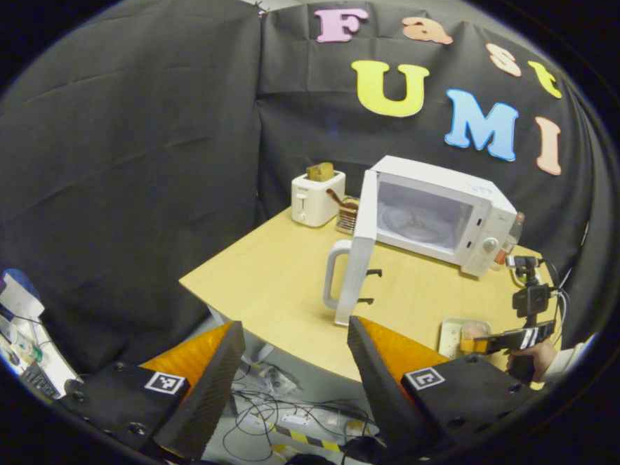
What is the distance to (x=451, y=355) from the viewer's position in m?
0.341

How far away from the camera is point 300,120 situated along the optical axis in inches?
40.11

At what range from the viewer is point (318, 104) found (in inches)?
37.17

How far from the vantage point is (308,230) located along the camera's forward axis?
2.710 feet

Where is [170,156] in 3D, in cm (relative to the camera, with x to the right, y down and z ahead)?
(-55.0, -34.6, 71.6)

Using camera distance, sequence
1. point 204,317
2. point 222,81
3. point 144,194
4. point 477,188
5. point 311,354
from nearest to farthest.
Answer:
point 311,354 < point 477,188 < point 144,194 < point 222,81 < point 204,317

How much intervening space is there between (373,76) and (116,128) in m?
1.111

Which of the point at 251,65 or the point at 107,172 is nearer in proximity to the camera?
the point at 107,172

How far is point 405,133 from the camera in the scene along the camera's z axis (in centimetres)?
89.9

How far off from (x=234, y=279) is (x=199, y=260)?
1.780 feet

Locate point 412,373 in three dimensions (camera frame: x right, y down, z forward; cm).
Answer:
(4.5, 6.7, 6.9)

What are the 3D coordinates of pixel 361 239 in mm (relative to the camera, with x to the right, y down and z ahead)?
(75, 12, 317)

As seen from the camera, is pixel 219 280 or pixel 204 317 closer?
pixel 219 280

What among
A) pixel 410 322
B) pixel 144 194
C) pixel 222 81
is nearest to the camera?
pixel 410 322

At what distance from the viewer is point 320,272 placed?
61.9cm

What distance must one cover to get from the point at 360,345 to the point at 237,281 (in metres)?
0.514

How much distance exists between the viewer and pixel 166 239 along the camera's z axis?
0.817m

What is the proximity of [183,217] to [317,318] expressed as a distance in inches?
29.54

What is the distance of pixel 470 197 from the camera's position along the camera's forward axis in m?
0.482

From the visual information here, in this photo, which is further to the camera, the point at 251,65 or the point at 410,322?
the point at 251,65

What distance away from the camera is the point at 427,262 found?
25.96 inches

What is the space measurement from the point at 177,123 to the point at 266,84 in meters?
0.571

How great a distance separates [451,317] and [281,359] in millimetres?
917
